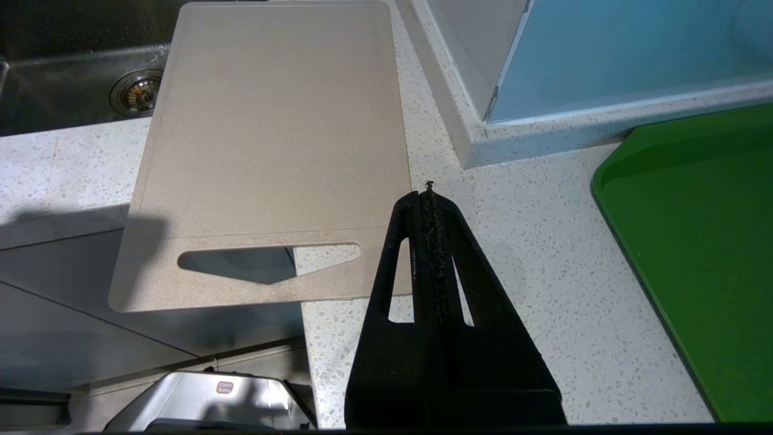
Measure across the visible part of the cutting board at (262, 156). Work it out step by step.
Physical size ≈ 25.5 cm
Edge pixels: (142, 157), (406, 155)
Size in the image = √((406 - 142)² + (157 - 155)²) = 264 px
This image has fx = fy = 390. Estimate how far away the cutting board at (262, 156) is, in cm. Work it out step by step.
Distance = focal length · physical size / size in the image = 390 · 25.5 / 264 = 37.7 cm
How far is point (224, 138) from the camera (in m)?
0.386
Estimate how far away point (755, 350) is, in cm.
31.6
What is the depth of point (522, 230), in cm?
36.0
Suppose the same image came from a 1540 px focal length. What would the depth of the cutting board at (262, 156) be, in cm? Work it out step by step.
Distance = focal length · physical size / size in the image = 1540 · 25.5 / 264 = 148.8 cm
